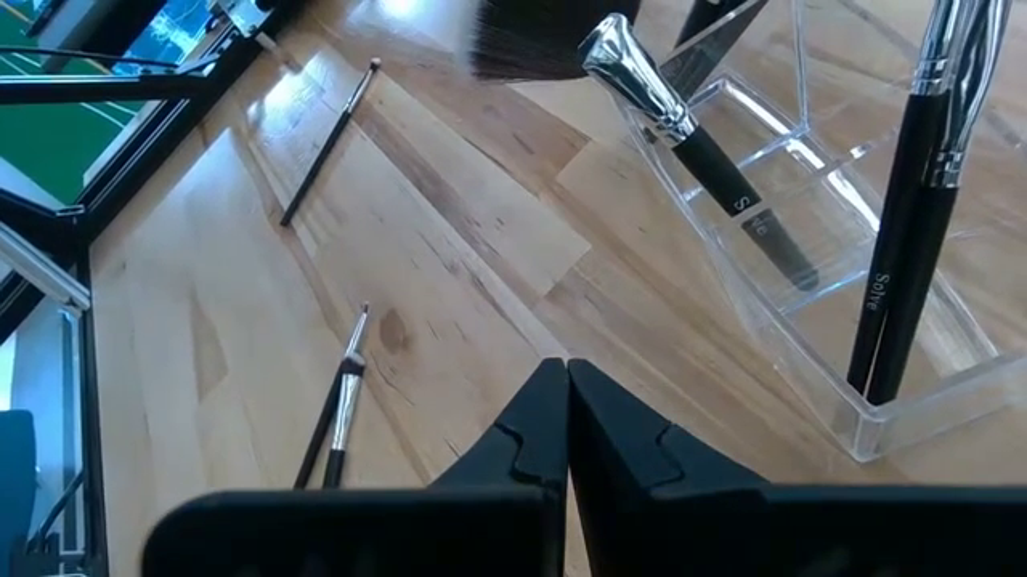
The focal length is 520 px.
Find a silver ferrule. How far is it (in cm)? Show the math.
Pixel: (618, 63)
Opposite edges: (595, 29), (676, 145)
Apparent size = √((676 − 595)² + (145 − 29)²) = 141 px
Real size ≈ 4.4 cm
Depth = focal length × real size / apparent size = 520 × 4.4 / 141 = 16.2 cm
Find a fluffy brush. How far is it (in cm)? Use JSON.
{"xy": [525, 34], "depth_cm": 15.7}
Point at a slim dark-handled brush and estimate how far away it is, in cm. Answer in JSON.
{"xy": [979, 61], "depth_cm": 11.0}
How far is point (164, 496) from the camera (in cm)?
33.6
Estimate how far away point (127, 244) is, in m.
0.530
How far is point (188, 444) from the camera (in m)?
0.346
